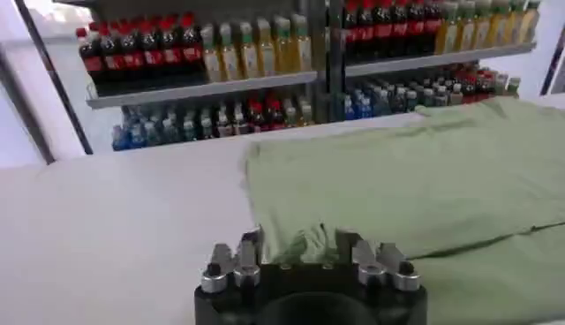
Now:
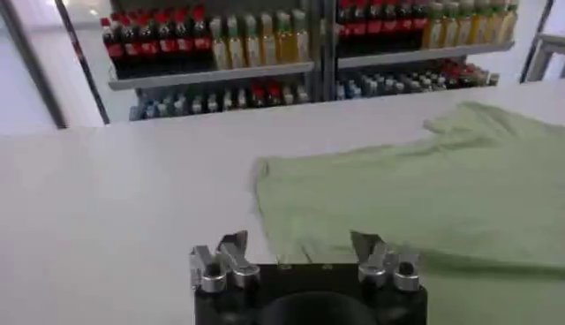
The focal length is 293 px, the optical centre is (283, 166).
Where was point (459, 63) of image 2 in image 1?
[475, 67]
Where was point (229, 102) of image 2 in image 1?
[224, 118]
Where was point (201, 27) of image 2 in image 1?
[191, 36]
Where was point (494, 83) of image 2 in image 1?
[514, 90]
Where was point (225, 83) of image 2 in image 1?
[219, 97]
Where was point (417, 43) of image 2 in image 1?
[430, 48]
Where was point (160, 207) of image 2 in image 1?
[111, 312]
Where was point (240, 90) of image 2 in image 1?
[236, 104]
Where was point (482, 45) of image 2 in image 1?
[501, 48]
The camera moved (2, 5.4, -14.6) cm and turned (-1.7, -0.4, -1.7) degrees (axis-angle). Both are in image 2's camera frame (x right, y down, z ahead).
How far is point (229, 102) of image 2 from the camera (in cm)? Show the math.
In image 1: (224, 118)
Lens distortion: small
Corrected for the turn = (224, 118) rotated by (1.7, 0.4, 1.7) degrees = (227, 107)
Disparity in y = 107 - 102 = 5 px, too small to triangulate
Depth by eye ≈ 137.3 cm
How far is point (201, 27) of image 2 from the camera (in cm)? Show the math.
In image 1: (191, 36)
Lens distortion: small
Corrected for the turn = (191, 36) rotated by (1.7, 0.4, 1.7) degrees = (196, 23)
Disparity in x = 196 - 201 = -5 px, too small to triangulate
Depth by eye ≈ 120.5 cm
